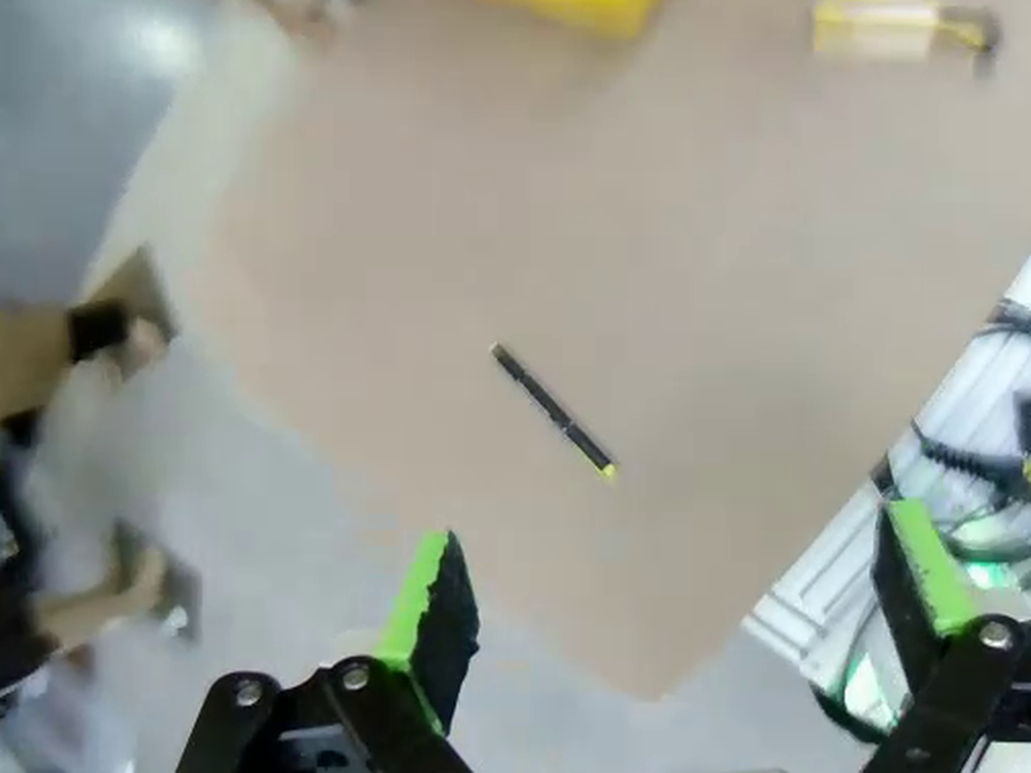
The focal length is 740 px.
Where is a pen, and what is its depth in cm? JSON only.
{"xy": [557, 410], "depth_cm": 55.7}
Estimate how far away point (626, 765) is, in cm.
149.0
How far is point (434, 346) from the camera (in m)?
0.581
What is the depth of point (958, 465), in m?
0.623
